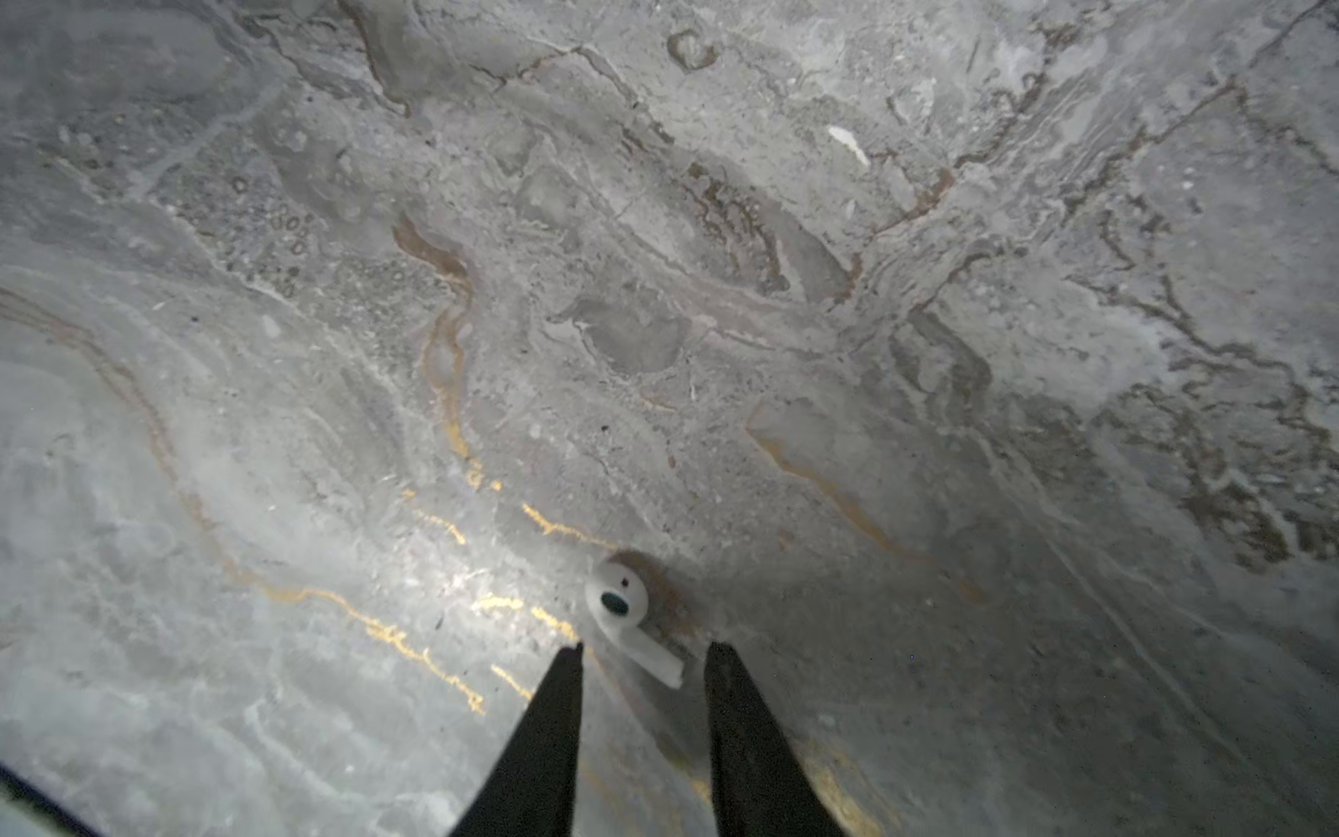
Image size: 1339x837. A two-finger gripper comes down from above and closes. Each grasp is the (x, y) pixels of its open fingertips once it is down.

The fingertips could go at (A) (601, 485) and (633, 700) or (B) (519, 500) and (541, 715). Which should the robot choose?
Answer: A

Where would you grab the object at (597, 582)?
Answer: [[555, 555], [689, 626]]

